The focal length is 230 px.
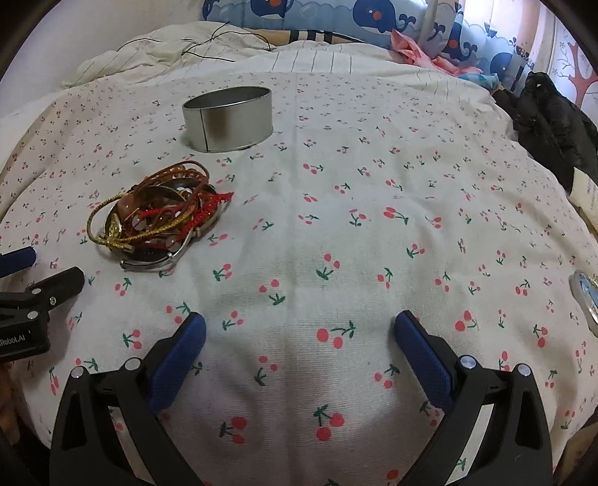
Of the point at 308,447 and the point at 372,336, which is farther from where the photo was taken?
the point at 372,336

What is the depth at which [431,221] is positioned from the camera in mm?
142

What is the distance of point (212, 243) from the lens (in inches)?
5.30

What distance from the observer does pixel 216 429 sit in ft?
0.227

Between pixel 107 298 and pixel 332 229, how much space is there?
14.2 cm

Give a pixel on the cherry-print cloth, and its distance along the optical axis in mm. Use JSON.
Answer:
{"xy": [356, 224], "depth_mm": 136}

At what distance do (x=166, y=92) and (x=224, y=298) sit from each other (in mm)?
491

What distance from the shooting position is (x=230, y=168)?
7.62 inches

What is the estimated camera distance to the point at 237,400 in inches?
3.08

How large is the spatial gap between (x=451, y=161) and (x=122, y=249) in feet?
1.091

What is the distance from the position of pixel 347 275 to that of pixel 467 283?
0.081 m

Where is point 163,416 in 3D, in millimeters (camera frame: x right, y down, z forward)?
(-61, 76, 68)

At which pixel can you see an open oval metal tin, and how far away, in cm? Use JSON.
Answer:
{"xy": [228, 117], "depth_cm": 18.5}

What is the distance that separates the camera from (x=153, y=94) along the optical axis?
35.6 cm

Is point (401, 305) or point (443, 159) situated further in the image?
point (443, 159)

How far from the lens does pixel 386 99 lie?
1.166 ft

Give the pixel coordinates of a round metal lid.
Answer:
[587,299]

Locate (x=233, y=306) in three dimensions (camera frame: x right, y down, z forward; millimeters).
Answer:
(-31, 30, 105)

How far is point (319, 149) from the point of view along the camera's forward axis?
209mm
